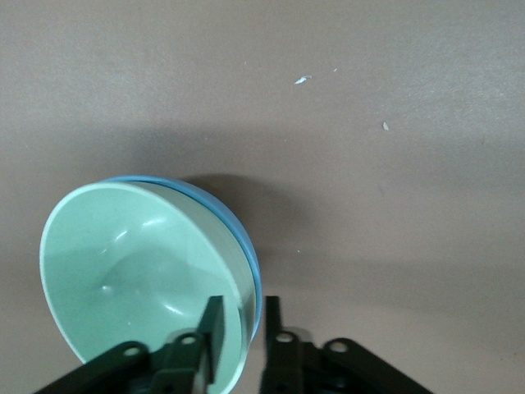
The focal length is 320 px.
[request] What vertical offset, in the gripper frame, lies between the green bowl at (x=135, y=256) and the gripper's approach axis?
[reply] up: 1.3 cm
[request] Project the fingertip-to-green bowl vector onto the approach axis: how long is it?
[reply] 5.8 cm
[request] sideways move needed to align with the green bowl?
[reply] left: 7.8 cm
